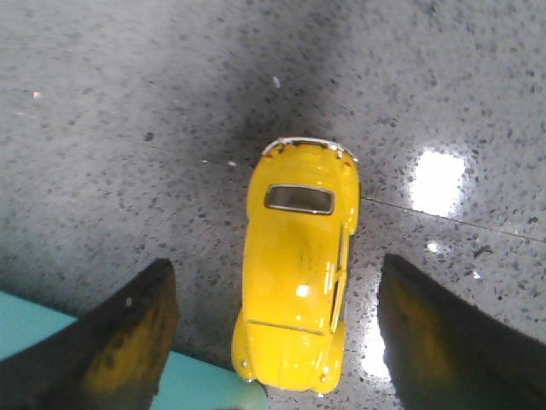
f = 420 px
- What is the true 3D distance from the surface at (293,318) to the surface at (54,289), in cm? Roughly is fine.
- ~13 cm
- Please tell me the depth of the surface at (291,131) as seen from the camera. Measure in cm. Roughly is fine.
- Around 19 cm.
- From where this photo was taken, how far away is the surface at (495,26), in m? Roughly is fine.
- Approximately 0.17 m.
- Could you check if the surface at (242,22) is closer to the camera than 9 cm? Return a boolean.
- False
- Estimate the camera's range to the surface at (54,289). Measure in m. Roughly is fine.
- Around 0.21 m.
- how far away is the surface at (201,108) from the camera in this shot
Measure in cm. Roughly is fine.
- Approximately 19 cm.
